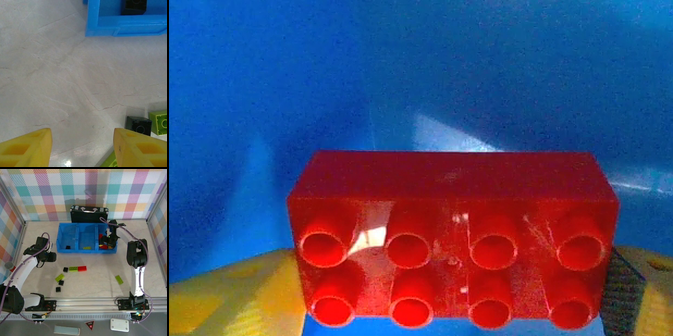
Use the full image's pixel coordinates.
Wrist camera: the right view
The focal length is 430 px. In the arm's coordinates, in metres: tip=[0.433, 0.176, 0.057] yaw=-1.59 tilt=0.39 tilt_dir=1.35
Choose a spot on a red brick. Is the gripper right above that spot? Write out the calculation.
Red brick: at (451, 218)
Going straight down, the gripper lands at: (452, 271)
Gap right in the image ~ 0.002 m
Gap up in the image ~ 0.016 m
Image right, in the arm's axes = (cos(yaw), sin(yaw)) = (cos(-1.59), sin(-1.59)) = (-0.019, -1.000)
Image up, in the arm's axes = (-sin(yaw), cos(yaw)) = (1.000, -0.019)
Move = gap right * image right + gap up * image up = 0.002 * (-0.019, -1.000) + 0.016 * (1.000, -0.019) = (0.016, -0.002) m
Target = tip + move = (0.433, 0.176) + (0.016, -0.002) = (0.449, 0.174) m
Distance to move = sqrt(0.016**2 + (-0.002)**2) = 0.016 m
Lined up (within 0.02 m)? 0.016 < 0.02, so yes
